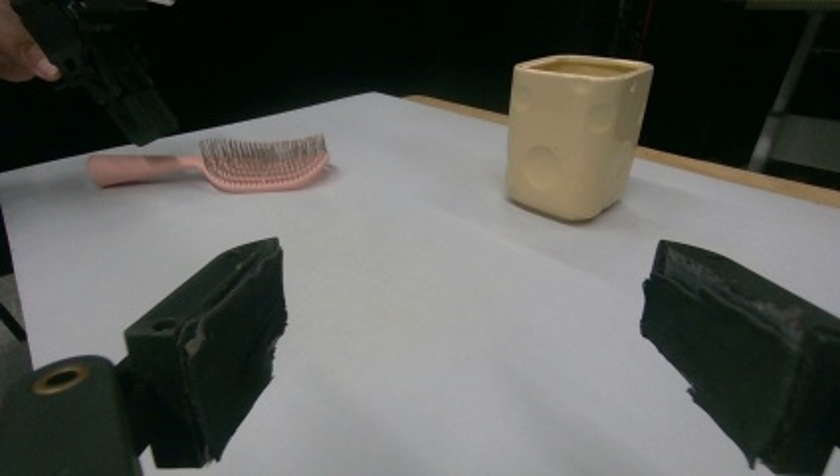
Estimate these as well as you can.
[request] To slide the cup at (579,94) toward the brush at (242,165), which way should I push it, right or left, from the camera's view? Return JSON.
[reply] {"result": "left"}
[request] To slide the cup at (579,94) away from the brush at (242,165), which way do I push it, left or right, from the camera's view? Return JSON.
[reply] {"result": "right"}
